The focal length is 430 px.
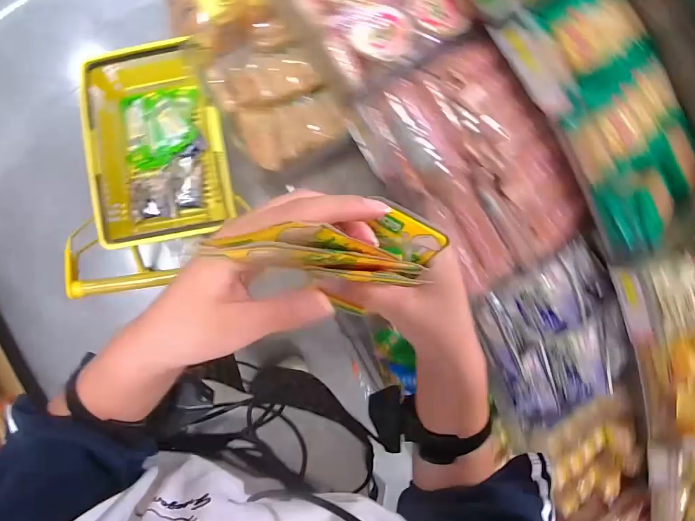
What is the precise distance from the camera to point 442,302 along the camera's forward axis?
0.250m

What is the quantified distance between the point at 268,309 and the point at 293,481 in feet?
1.108

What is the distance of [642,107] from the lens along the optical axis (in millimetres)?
405

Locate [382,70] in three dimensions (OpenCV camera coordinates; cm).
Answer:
(5.1, -23.7, 49.9)

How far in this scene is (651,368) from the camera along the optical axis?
1.392ft

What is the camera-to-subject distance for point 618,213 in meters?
0.419

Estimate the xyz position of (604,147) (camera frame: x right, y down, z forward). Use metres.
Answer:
(0.335, -0.132, 0.458)

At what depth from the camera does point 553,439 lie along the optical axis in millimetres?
663

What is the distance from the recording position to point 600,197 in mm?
427

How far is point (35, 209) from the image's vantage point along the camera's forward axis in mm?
1206

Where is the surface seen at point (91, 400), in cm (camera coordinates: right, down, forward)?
(-16.4, 9.8, 23.4)

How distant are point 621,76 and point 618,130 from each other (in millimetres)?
67

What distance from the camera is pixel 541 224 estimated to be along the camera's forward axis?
1.674ft

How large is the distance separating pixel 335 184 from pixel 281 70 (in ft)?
0.774

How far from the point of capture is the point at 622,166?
0.442 meters
